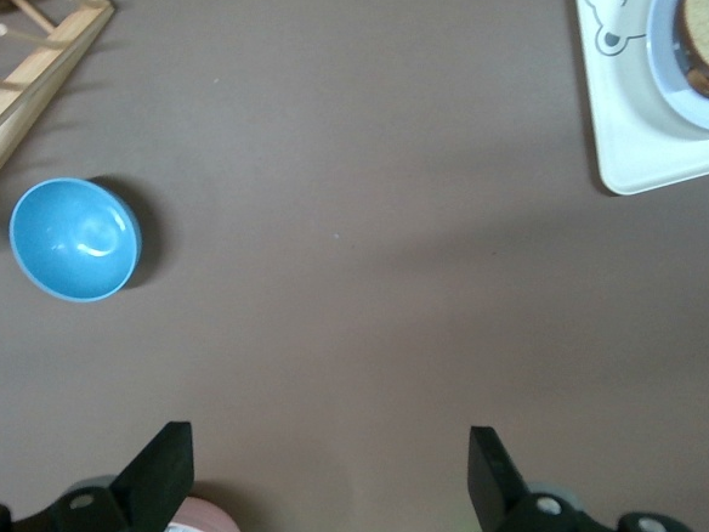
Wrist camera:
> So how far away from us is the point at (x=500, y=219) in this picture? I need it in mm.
555mm
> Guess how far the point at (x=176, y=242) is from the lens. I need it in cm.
55.8cm
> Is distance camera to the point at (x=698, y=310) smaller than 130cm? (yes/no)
yes
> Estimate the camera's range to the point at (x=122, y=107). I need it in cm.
52.3cm
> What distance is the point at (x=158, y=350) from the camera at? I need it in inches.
23.2in
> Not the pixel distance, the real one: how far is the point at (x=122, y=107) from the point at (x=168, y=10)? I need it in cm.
11.4cm
